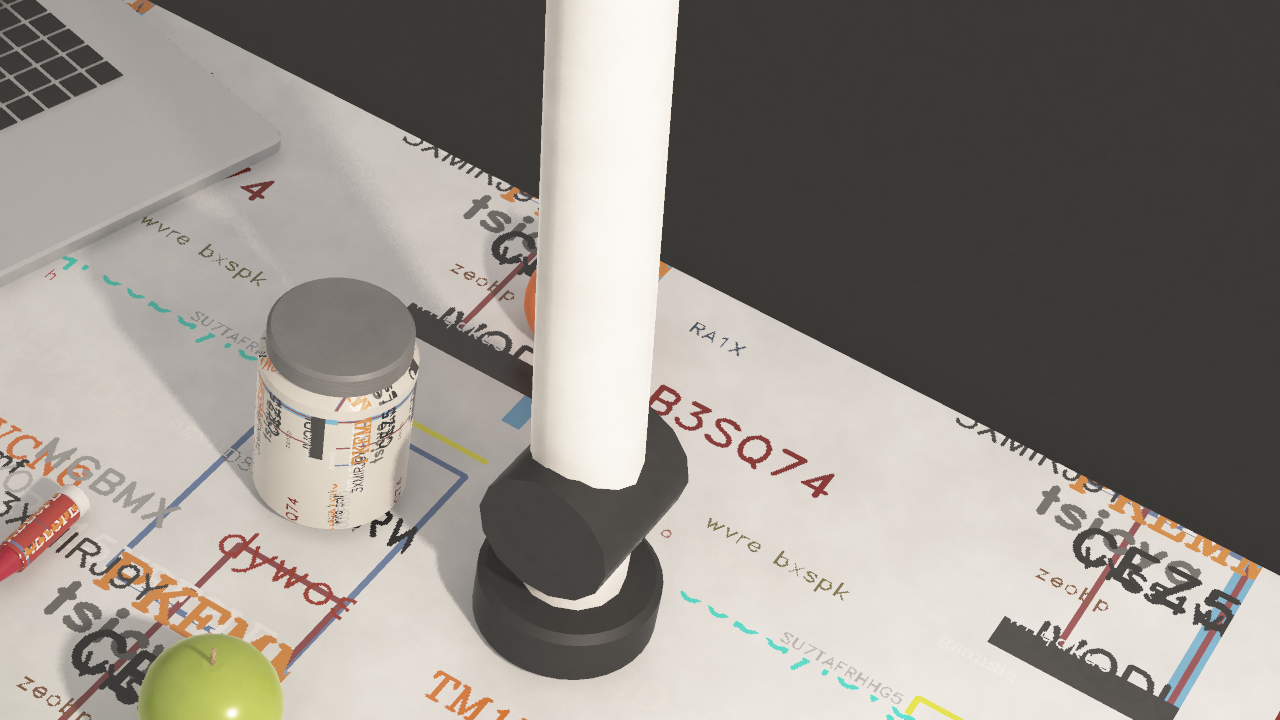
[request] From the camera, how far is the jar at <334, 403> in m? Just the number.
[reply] 1.34
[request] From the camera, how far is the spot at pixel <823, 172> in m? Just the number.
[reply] 2.62
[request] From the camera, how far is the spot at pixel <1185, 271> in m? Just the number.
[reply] 2.59
